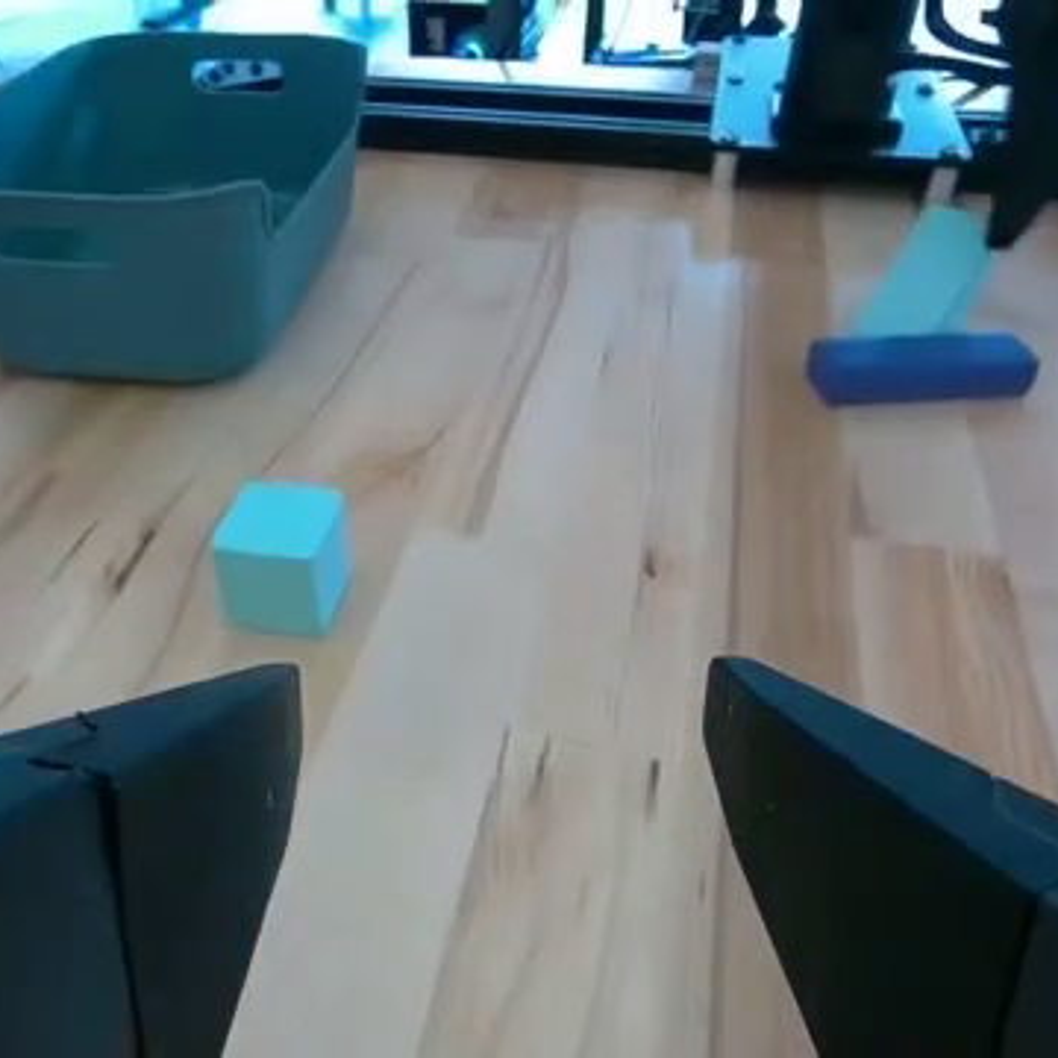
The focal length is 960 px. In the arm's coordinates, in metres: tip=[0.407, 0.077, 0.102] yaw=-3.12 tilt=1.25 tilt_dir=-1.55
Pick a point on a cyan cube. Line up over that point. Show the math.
Cyan cube: pixel (280, 553)
Spot straight below the gripper: below the image
Error right in the image ≈ -0.045 m
Error up in the image ≈ 0.119 m
Image right, in the arm's axes = (cos(yaw), sin(yaw)) = (cos(-3.12), sin(-3.12)) = (-1.000, -0.022)
Image up, in the arm's axes = (-sin(yaw), cos(yaw)) = (0.022, -1.000)
Move = error right × image right + error up × image up = -0.045 × (-1.000, -0.022) + 0.119 × (0.022, -1.000) = (0.048, -0.118) m
Target = tip + move = (0.407, 0.077) + (0.048, -0.118) = (0.455, -0.041) m
Length of the move = √(0.048² + (-0.118)²) = 0.127 m
Lined up already (within 0.02 m)? 0.127 ≥ 0.02, so no
